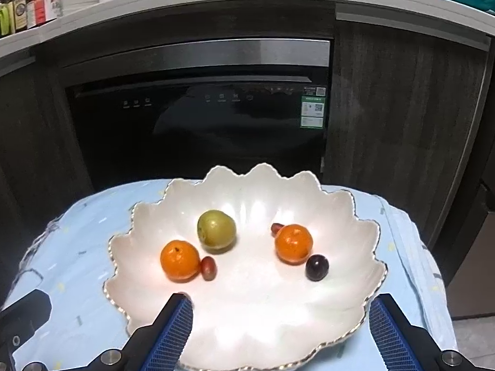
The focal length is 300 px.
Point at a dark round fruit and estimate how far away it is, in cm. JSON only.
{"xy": [318, 265], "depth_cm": 31.6}
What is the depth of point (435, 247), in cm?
73.8
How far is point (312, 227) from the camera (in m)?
0.37
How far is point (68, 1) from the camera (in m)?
0.49
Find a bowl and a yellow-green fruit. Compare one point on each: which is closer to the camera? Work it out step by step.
Bowl: pixel (261, 317), depth: about 28.8 cm
Yellow-green fruit: pixel (216, 228), depth: about 33.6 cm
Comparison: 28.8 < 33.6
Answer: bowl
